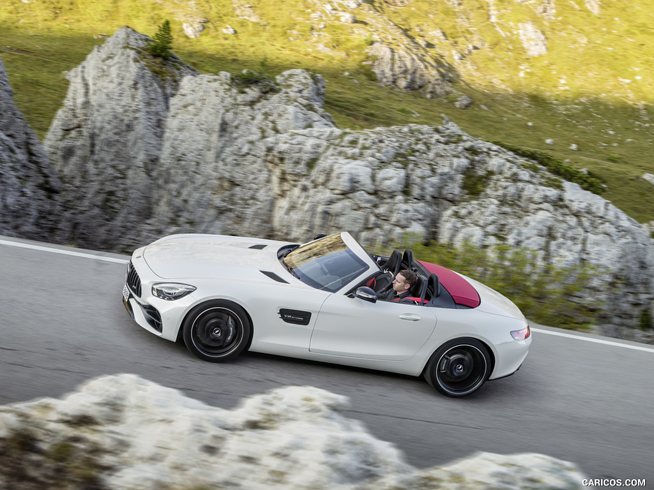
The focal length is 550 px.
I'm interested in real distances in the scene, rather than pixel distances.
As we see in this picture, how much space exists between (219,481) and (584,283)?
8193 mm

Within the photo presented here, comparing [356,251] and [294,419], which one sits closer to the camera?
[294,419]

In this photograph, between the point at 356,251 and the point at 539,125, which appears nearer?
the point at 356,251

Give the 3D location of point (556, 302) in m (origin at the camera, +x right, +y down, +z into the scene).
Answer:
(3.68, 0.92, 8.79)

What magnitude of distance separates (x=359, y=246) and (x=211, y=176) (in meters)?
9.84

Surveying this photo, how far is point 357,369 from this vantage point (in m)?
5.69

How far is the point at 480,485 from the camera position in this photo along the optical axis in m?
3.28

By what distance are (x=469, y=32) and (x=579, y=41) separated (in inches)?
531

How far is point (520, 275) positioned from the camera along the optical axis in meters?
9.14

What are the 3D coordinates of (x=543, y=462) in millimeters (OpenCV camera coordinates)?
(1381, 1393, 3498)

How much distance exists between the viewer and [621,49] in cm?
6406

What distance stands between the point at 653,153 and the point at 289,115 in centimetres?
4036

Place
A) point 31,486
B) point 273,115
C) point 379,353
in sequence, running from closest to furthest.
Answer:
point 31,486, point 379,353, point 273,115

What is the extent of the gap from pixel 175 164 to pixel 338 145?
5.06m

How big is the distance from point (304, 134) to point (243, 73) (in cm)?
448

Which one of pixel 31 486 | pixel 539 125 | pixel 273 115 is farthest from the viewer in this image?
pixel 539 125

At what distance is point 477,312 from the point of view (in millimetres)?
5559

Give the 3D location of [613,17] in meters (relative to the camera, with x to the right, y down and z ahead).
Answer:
(36.71, -29.18, 70.19)

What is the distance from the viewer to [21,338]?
16.8 feet

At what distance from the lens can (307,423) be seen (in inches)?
141

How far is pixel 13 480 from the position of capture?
275 centimetres

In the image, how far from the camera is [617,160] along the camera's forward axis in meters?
40.4

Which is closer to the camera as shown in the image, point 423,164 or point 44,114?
point 423,164
